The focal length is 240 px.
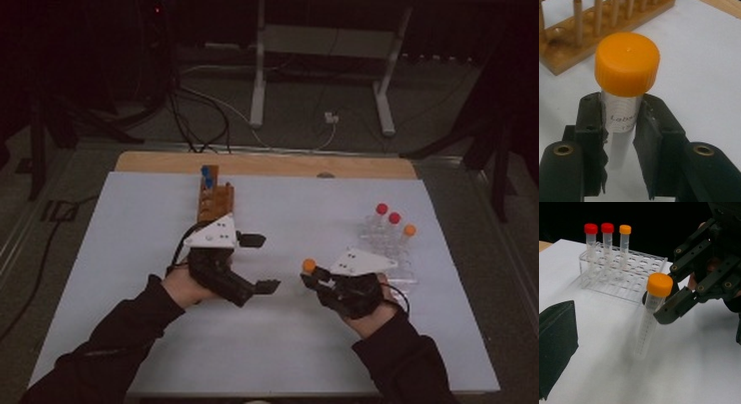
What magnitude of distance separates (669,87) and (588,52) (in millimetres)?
107

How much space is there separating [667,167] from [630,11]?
0.285 m

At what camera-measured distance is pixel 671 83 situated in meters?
0.290

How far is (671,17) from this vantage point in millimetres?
378

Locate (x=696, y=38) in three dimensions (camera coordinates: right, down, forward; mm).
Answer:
(77, -88, 353)

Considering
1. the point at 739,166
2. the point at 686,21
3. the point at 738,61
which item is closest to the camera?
the point at 739,166

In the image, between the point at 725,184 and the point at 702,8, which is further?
the point at 702,8

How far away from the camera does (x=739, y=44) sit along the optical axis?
35.9 centimetres

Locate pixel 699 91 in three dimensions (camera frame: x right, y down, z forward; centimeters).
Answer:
(6.6, -1.1, 28.8)

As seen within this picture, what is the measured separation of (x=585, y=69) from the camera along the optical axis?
0.282 meters

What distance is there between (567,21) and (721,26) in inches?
9.04

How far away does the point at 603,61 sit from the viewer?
0.061 metres

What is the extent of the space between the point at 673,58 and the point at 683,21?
9.1 centimetres

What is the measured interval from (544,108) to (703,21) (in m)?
0.276

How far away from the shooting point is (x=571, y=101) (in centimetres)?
24.9

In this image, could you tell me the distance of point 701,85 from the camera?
29.5 cm

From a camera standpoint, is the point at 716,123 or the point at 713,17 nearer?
the point at 716,123

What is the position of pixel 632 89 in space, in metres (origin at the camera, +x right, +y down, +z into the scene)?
(-0.002, -0.003, 0.065)

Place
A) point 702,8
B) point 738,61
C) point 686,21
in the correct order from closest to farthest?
point 738,61
point 686,21
point 702,8

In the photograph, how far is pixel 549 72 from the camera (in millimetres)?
270

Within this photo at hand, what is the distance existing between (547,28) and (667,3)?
0.191m

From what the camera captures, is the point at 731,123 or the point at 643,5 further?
the point at 643,5

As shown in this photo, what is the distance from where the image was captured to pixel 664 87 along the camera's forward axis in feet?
0.933
